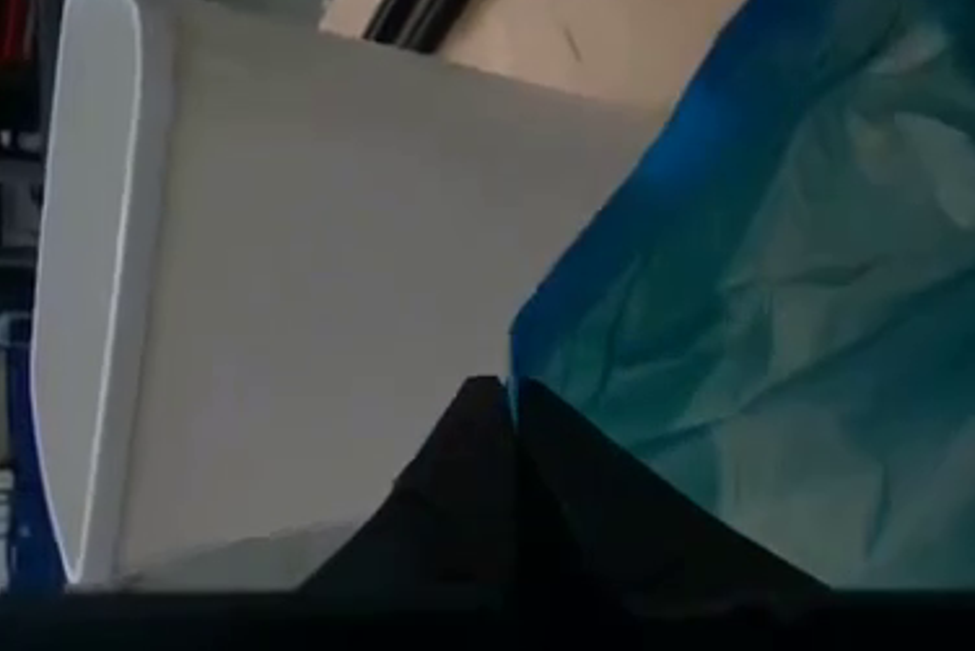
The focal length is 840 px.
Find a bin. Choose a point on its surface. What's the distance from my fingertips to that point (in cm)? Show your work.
Where the fingertips would meet: pixel (519, 416), depth ≈ 11.0 cm
Bin: pixel (322, 195), depth ≈ 28.3 cm
Ahead = object depth - fingertip depth = 28.3 - 11.0 = 17.3 cm
Right of the fingertips ≈ -5.0 cm
Down from the fingertips ≈ -4.4 cm
Straight-line distance = sqrt(ahead^2 + right^2 + down^2) = sqrt(17.3^2 + (-5.0)^2 + (-4.4)^2) = 18.5 cm
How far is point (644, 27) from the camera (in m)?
0.470
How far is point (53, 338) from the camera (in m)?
0.405
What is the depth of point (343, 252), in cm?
29.2
